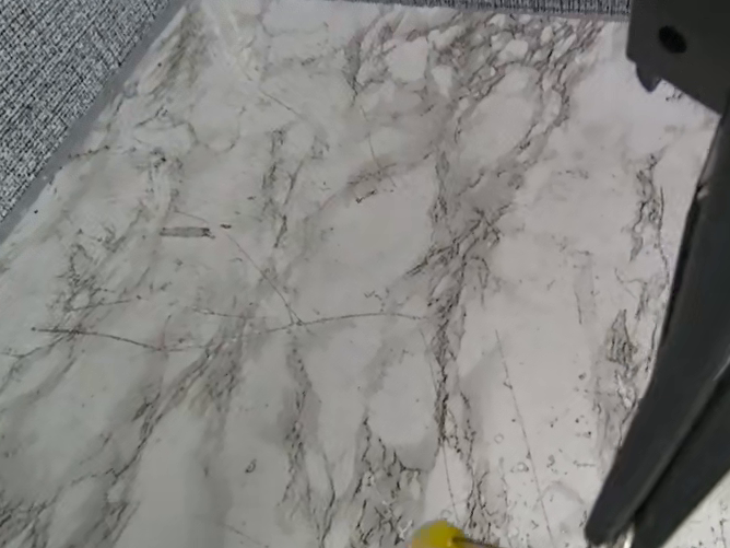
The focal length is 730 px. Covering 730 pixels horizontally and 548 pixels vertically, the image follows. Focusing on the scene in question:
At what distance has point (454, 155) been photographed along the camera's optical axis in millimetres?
591

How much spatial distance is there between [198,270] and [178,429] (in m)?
0.12

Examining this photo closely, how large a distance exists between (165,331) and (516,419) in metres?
0.26

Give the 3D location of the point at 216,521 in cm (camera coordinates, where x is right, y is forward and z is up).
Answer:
(-8.3, 45.5, -13.9)

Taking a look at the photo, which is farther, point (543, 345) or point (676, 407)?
point (543, 345)

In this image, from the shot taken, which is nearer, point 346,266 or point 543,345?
point 543,345

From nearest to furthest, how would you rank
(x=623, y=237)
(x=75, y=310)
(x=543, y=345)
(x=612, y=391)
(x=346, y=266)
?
(x=612, y=391)
(x=543, y=345)
(x=623, y=237)
(x=346, y=266)
(x=75, y=310)

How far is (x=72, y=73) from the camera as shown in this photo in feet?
2.44

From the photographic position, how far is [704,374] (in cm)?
9.9

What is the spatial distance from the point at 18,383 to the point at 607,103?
482mm

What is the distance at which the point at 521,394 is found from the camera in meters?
0.45

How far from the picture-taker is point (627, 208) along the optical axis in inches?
20.40

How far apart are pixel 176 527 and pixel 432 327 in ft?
0.64

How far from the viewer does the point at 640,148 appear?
1.804ft

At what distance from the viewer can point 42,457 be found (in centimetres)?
51.3

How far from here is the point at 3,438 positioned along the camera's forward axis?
0.53 meters

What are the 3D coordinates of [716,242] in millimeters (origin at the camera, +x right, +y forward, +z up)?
(51, 99, 4)

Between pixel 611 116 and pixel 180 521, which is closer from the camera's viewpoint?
pixel 180 521

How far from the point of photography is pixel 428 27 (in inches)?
27.46

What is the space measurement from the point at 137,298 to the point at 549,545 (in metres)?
0.35

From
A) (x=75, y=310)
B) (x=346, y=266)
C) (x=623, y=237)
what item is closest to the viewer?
(x=623, y=237)

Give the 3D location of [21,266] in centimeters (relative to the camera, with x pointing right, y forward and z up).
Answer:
(-25.7, 62.7, 0.3)

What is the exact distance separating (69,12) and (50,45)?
0.04m
